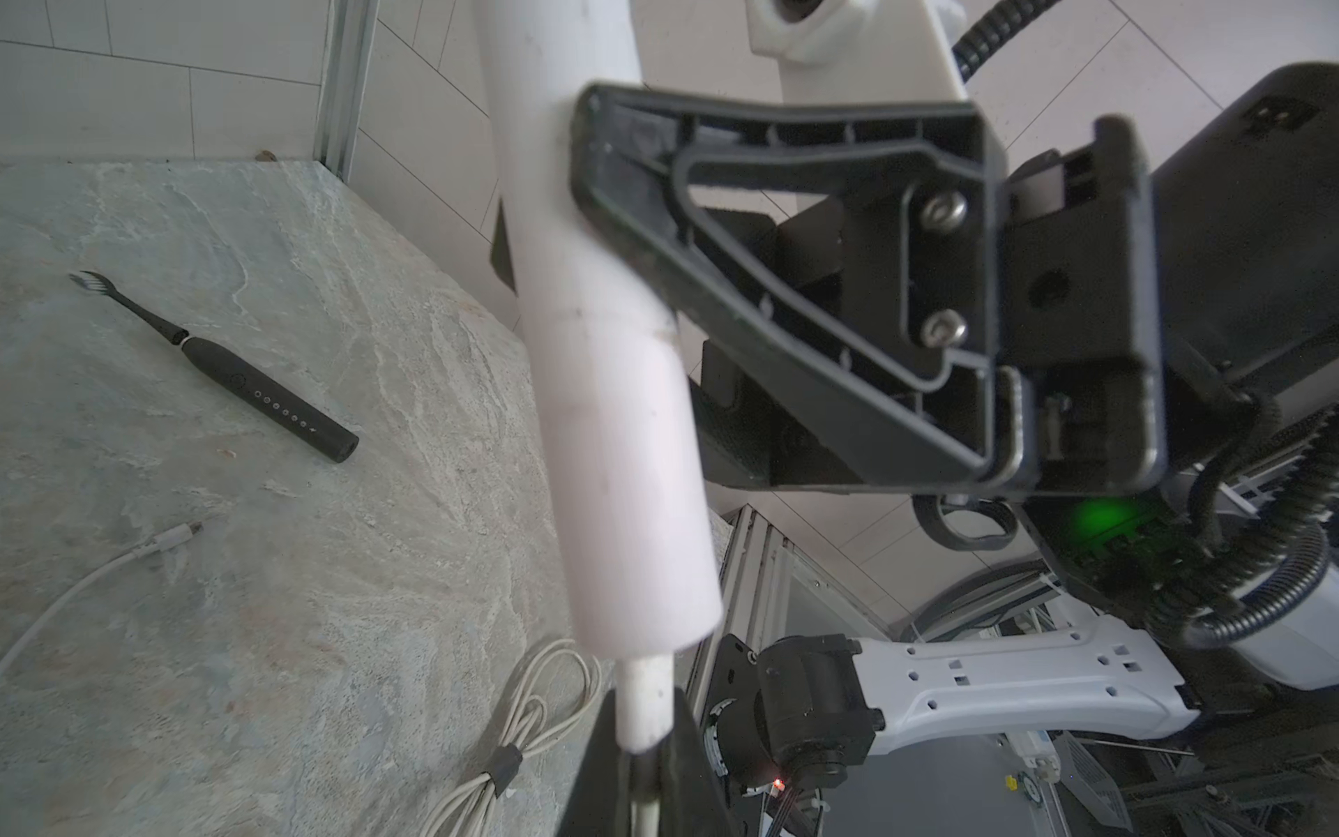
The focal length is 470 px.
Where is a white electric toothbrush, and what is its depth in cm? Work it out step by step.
Position in the image: (615, 433)
Opposite edges: (531, 380), (680, 358)
Apparent span = sqrt((680 - 531)**2 + (380 - 358)**2) = 151 px
Actual span ~ 2.3 cm
Distance from the camera = focal length * actual span / apparent span = 470 * 2.3 / 151 = 7.2 cm
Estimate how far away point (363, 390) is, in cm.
42.3
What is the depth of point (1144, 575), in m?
0.169
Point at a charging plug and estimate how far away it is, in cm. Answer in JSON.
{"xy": [174, 539], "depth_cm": 28.4}
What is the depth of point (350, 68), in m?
0.544
